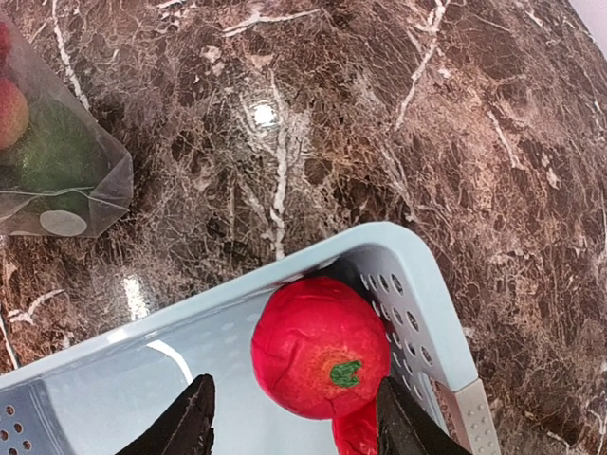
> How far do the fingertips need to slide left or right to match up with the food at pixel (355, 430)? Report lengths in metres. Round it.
right 0.03 metres
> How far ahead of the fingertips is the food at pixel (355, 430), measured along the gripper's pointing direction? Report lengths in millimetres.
16 millimetres
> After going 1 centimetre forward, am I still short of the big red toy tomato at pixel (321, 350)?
yes
